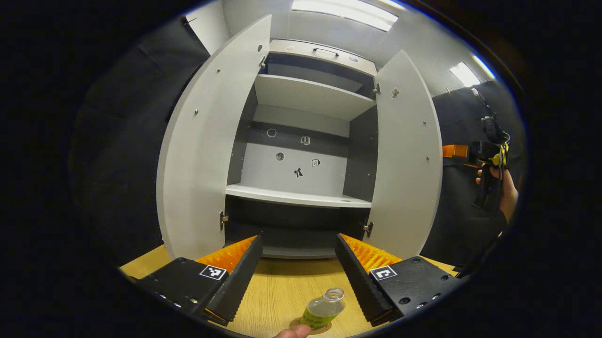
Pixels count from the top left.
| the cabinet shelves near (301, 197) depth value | 16.5 in. |
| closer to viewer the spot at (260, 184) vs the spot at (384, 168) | The spot at (384, 168). |
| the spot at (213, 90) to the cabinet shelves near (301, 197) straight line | 14.4 in. |
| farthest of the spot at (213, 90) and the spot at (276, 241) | The spot at (276, 241). |
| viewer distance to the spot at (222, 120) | 10.1 in. |
